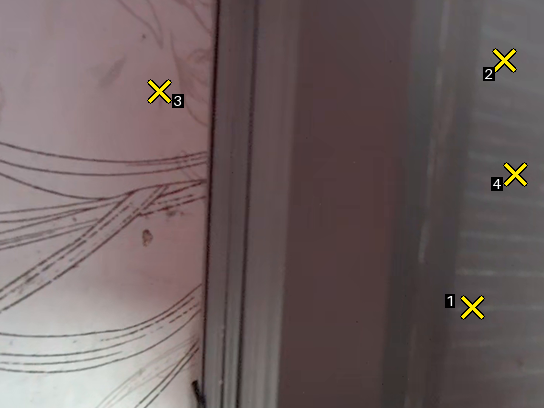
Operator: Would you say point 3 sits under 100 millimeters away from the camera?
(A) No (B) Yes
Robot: A
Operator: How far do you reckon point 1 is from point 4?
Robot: 19 millimeters
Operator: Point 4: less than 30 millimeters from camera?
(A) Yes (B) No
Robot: B
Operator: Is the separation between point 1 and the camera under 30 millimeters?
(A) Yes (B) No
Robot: B
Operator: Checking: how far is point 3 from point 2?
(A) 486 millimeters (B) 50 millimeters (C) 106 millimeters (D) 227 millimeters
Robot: C
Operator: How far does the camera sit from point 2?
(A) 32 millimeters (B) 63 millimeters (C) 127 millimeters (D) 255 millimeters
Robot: B
